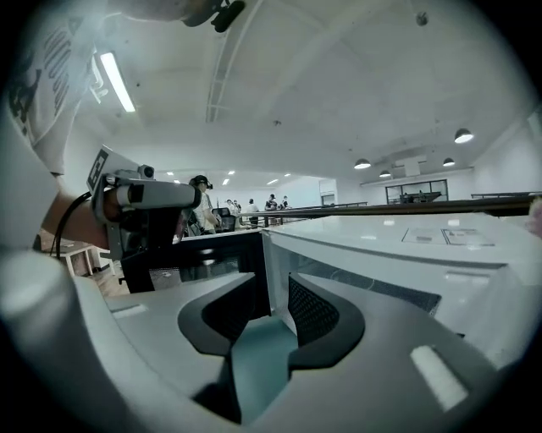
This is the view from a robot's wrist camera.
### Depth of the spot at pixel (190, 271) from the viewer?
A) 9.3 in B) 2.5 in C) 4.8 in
A

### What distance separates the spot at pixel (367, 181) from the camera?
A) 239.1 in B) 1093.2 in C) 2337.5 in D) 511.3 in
A

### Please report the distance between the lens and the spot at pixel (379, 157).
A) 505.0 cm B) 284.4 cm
A

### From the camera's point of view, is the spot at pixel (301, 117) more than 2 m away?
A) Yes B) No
A

